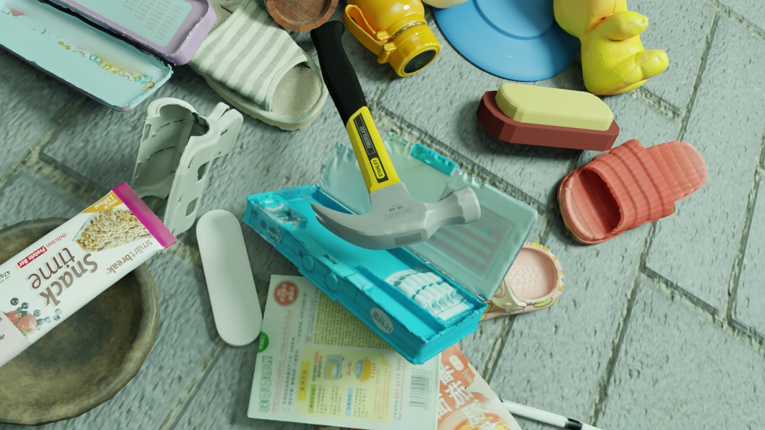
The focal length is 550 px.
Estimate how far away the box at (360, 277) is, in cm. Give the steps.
Edges: (252, 194), (446, 348)
Actual size across the line of sight ≈ 22.6 cm
Apparent size = sqrt((446 - 252)^2 + (348 - 194)^2) = 248 px
Distance = focal length * actual size / apparent size = 550 * 22.6 / 248 = 50.1 cm
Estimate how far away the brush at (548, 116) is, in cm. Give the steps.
Edges: (477, 112), (618, 126)
Actual size across the line of sight ≈ 17.1 cm
Apparent size = sqrt((618 - 477)^2 + (126 - 112)^2) = 142 px
Distance = focal length * actual size / apparent size = 550 * 17.1 / 142 = 66.2 cm
